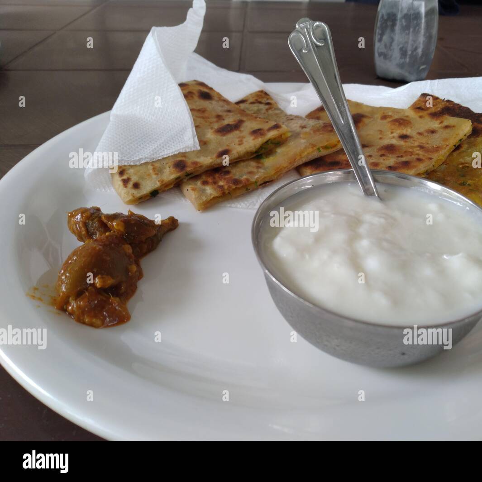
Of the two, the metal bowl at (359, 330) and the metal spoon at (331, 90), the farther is the metal spoon.
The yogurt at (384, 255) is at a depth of 12 inches.
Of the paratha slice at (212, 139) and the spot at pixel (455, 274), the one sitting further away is the paratha slice at (212, 139).
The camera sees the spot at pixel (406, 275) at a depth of 12 inches.
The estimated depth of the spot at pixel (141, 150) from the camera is 16 inches.
